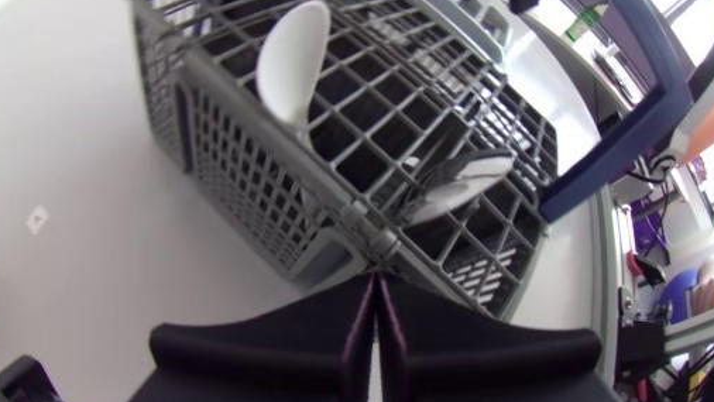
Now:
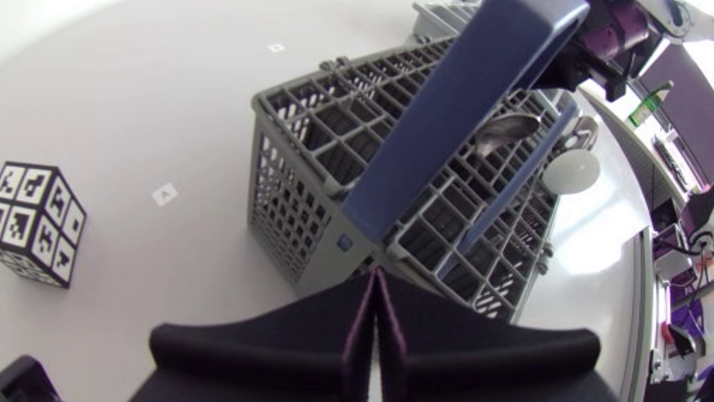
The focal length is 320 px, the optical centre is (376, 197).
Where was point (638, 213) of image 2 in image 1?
[586, 132]
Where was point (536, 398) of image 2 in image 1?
on the gripper
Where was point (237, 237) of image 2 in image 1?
[108, 250]
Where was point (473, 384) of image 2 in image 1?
on the gripper
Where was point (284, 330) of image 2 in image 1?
on the gripper
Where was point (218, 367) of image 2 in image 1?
on the gripper
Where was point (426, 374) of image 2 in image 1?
on the gripper
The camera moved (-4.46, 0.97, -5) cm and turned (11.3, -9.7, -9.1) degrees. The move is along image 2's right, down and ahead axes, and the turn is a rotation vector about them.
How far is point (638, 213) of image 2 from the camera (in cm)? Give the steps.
In image 1: (586, 132)
Lens distortion: too large to triangulate
Estimated depth ≈ 53.5 cm
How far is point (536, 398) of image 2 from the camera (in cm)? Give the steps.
In image 1: it moves with the camera, so can't triangulate
Estimated depth ≈ 3.6 cm
